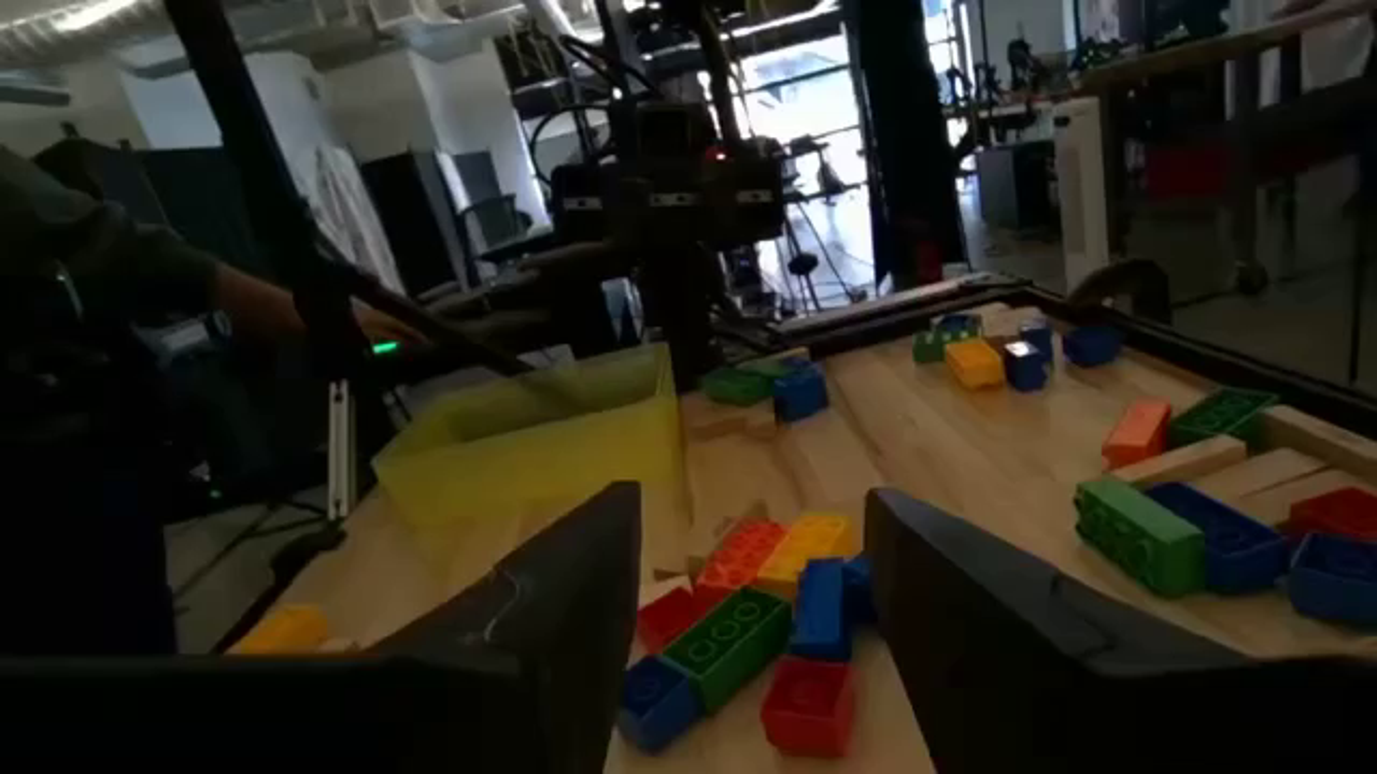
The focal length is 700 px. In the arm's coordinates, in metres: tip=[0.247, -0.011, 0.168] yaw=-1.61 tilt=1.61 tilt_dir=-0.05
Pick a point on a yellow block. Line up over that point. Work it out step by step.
Yellow block: pixel (820, 534)
Going straight down, the gripper lands: below the picture
Offset right in the picture ≈ 0.019 m
Offset up in the picture ≈ 0.260 m
Picture right, in the arm's axes = (cos(yaw), sin(yaw)) = (cos(-1.61), sin(-1.61)) = (-0.039, -0.999)
Picture up, in the arm's axes = (-sin(yaw), cos(yaw)) = (0.999, -0.039)
Move = offset right × picture right + offset up × picture up = 0.019 × (-0.039, -0.999) + 0.260 × (0.999, -0.039) = (0.259, -0.029) m
Goal = tip + move = (0.247, -0.011) + (0.259, -0.029) = (0.506, -0.040) m
Distance to move = √(0.259² + (-0.029)²) = 0.261 m
Lined up to begin with (within 0.02 m)? 0.261 ≥ 0.02, so no
